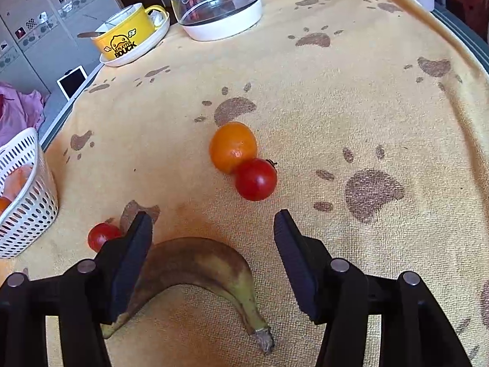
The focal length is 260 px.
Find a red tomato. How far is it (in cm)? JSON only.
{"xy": [255, 174], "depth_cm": 16.9}
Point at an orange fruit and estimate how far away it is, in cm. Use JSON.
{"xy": [232, 144], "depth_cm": 18.7}
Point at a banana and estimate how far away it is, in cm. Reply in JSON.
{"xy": [204, 263], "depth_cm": 14.0}
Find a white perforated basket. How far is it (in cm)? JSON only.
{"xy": [30, 214], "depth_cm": 20.9}
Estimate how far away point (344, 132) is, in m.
0.19
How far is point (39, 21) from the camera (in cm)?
259.4
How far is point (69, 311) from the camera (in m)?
0.05
